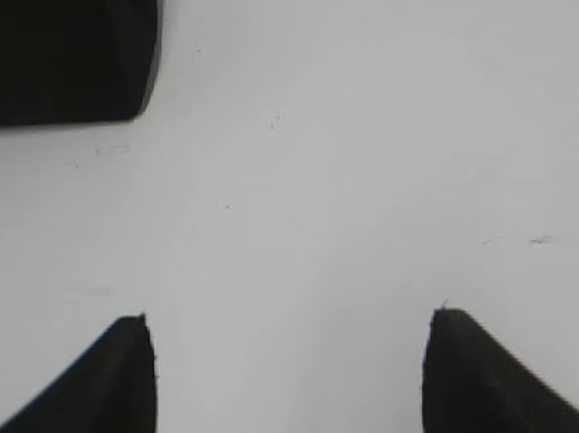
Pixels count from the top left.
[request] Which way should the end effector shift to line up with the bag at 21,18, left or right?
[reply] left
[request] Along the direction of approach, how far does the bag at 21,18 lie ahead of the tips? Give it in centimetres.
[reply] 30.7
